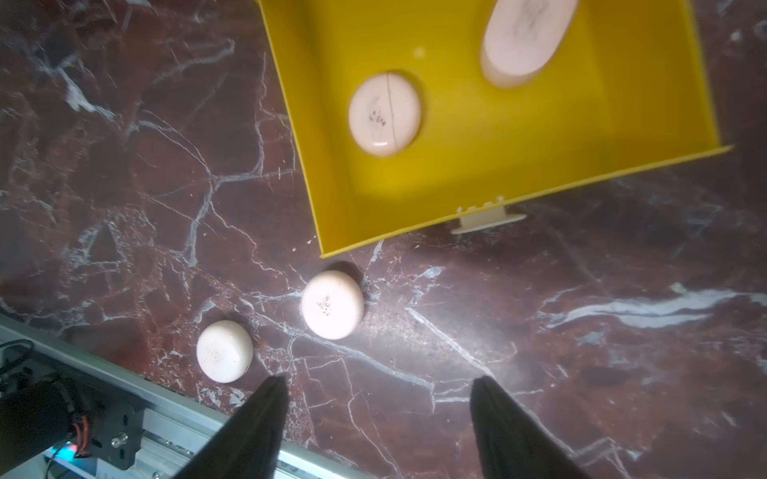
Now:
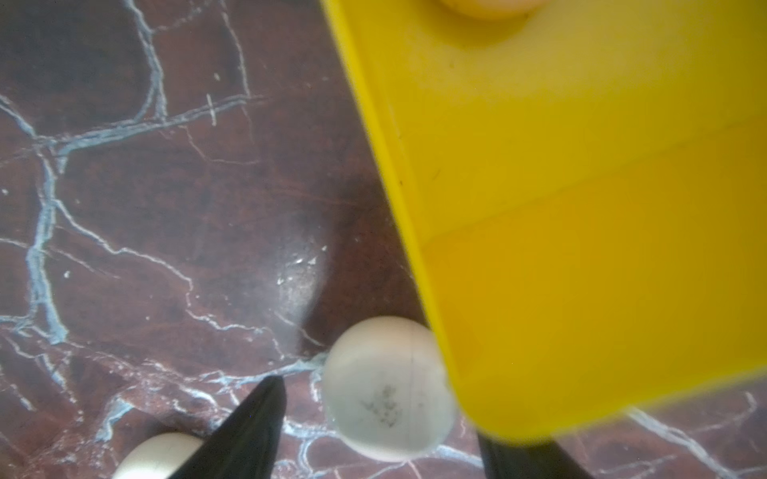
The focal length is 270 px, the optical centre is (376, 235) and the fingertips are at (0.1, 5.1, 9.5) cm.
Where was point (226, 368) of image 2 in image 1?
[262, 290]
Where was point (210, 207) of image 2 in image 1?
[271, 212]
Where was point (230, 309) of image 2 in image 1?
[269, 260]
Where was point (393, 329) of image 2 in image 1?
[333, 273]
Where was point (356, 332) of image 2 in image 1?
[319, 275]
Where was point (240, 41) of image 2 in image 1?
[294, 150]
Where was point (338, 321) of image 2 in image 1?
[314, 271]
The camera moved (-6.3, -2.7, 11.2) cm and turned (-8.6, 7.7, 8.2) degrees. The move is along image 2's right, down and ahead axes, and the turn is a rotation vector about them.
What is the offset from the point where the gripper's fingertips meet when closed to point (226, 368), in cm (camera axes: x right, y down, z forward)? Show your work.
Match in image 1: (262, 290)
Lens distortion: small
With the camera's turn undone = (262, 290) rotated by (8.6, -7.7, -8.2) degrees = (227, 270)
Disparity in y = 270 − 368 = -98 px
Pixels from centre = 270 − 235 = 35 px
Depth = (focal length × move down − pixels from centre × move ahead) / disparity = (270 × (-2.7) − 35 × 11.2) / (-98) = (-729 − 392) / (-98) = -1121 / (-98) = 11.4 cm
Right of the camera ≈ -6.3 cm
Down from the camera ≈ 5.2 cm
From the fingertips = (right, down, depth) − fingertips = (-6.3, 5.2, 11.4) − (0.1, 5.1, 9.5) = (-6.4, 0.1, 1.9) cm
If I closed now, would that point be between the fingertips? no
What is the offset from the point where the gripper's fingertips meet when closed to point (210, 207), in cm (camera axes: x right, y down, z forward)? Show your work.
Match in image 1: (271, 212)
Lens distortion: small
With the camera's turn undone = (271, 212) rotated by (8.6, -7.7, -8.2) degrees = (218, 187)
Disparity in y = 187 − 207 = -20 px
Pixels from centre = 187 − 235 = -48 px
Depth = (focal length × move down − pixels from centre × move ahead) / disparity = (270 × (-2.7) − (-48) × 11.2) / (-20) = (-729 − (-537.6)) / (-20) = -191.4 / (-20) = 9.6 cm
Right of the camera = (x − centre x) × depth / focal length = (210 − 376) × 9.6 / 270 = -5.9 cm
Down from the camera = (y − centre y) × depth / focal length = (207 − 235) × 9.6 / 270 = -1.0 cm
From the fingertips = (right, down, depth) − fingertips = (-5.9, -1.0, 9.6) − (0.1, 5.1, 9.5) = (-6.0, -6.1, 0.1) cm
If I closed now, would that point be between the fingertips? no
